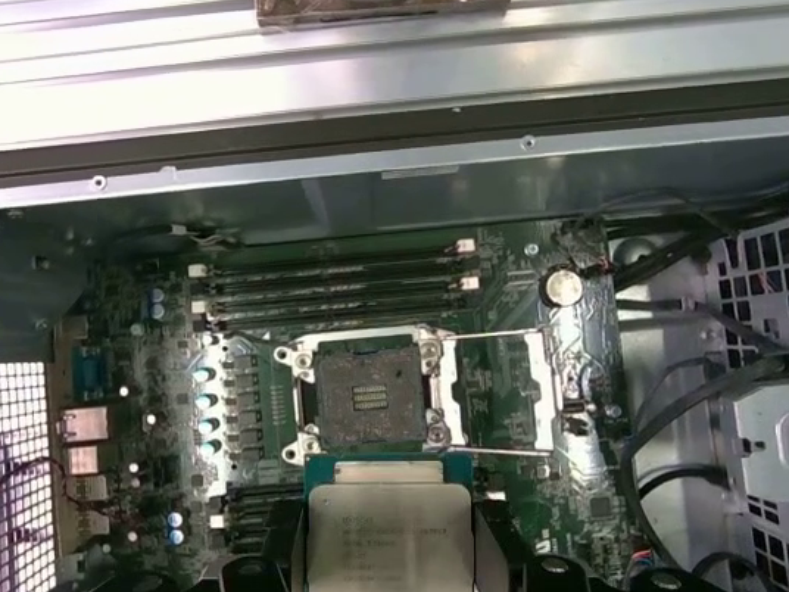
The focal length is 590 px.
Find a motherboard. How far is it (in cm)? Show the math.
Position in the image: (227, 363)
Opposite edges: (64, 414), (623, 401)
Apparent span = sqrt((623 - 64)**2 + (414 - 401)**2) = 559 px
True span ~ 30.1 cm
Distance = focal length * true span / apparent span = 590 * 30.1 / 559 = 31.8 cm
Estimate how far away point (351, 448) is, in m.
0.321
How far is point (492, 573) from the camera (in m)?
0.131
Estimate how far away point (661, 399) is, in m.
0.337
